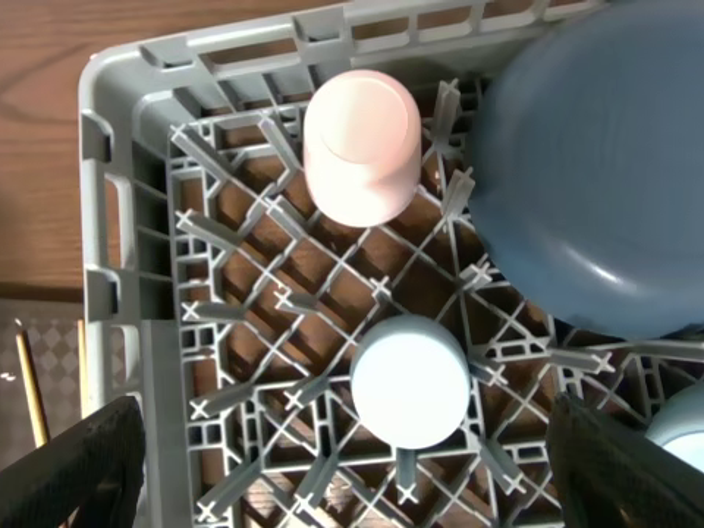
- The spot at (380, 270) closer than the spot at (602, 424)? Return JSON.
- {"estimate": false}
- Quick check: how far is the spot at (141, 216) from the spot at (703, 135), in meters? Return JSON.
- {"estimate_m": 0.331}
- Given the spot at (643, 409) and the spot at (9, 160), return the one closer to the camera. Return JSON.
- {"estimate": "spot at (643, 409)"}
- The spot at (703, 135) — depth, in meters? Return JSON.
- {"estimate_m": 0.238}
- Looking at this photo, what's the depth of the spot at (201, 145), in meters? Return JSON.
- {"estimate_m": 0.300}
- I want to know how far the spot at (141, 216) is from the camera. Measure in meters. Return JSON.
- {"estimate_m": 0.320}
